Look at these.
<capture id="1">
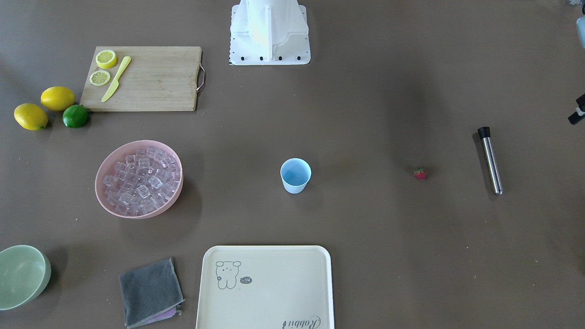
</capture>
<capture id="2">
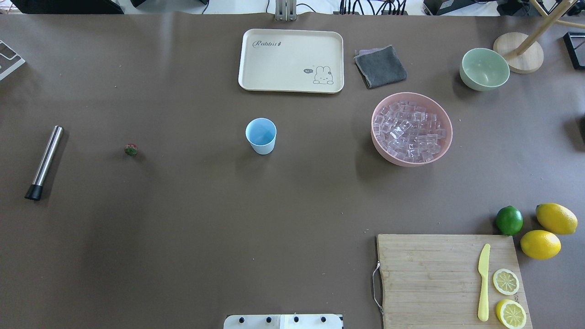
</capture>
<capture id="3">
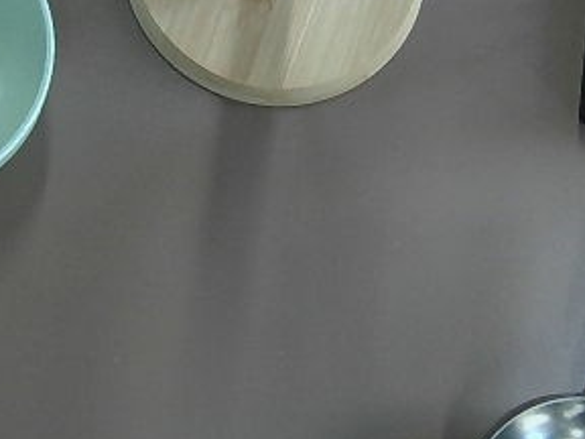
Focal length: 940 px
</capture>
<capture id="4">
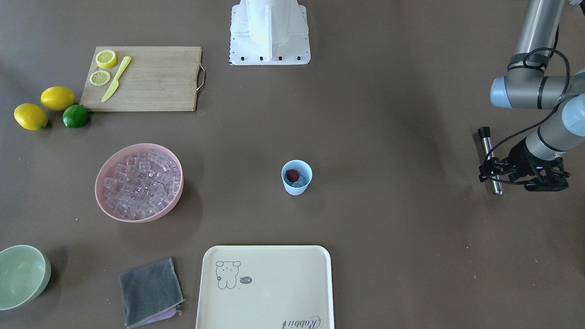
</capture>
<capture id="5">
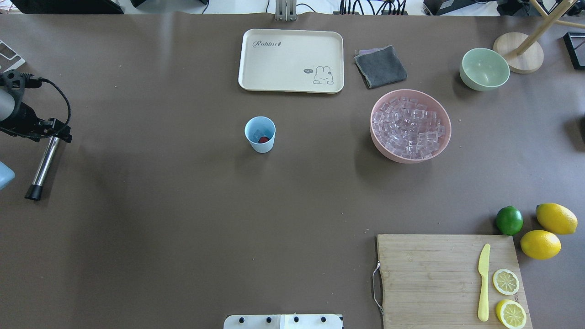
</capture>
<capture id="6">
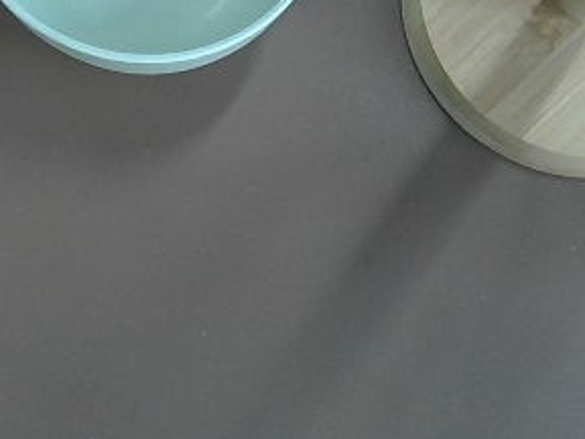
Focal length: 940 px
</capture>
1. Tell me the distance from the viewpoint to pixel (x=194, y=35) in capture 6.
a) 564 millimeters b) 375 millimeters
b)
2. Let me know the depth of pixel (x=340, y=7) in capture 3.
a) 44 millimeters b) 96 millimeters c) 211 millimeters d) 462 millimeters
d)
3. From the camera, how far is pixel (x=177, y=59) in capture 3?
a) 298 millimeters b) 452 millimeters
b)
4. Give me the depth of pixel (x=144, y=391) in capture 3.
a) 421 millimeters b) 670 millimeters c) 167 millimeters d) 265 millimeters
a)
